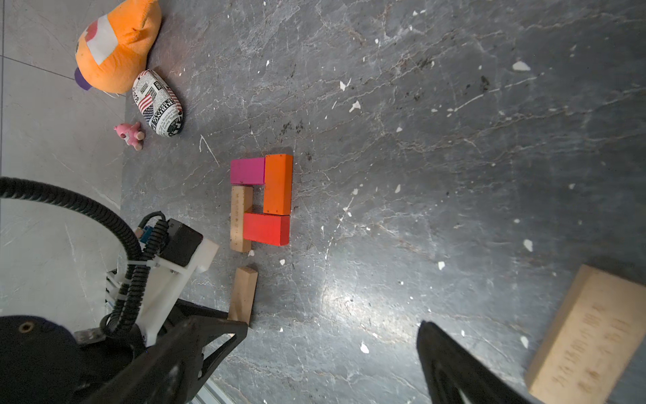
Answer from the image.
claw alignment to the magenta brick at (x=247, y=169) = Left: 77 mm, up: 2 mm
sideways offset of the orange brick at (x=279, y=163) from fingertips = Left: 36 mm
pre-approach TCP alignment for the newspaper-print cushion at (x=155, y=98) = Left: 264 mm, up: 64 mm
end effector to the orange brick at (x=279, y=163) axial = 169 mm
end effector to the magenta brick at (x=247, y=169) axial = 191 mm
